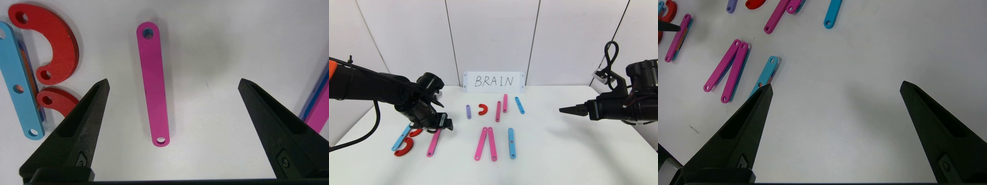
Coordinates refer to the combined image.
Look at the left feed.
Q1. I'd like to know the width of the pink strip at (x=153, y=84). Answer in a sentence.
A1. The pink strip at (x=153, y=84) is roughly 20mm across.

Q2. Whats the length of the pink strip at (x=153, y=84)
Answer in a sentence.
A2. The physical length of the pink strip at (x=153, y=84) comes to roughly 131mm.

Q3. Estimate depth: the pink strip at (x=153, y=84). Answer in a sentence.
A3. Looking through the camera, the pink strip at (x=153, y=84) is about 160mm away.

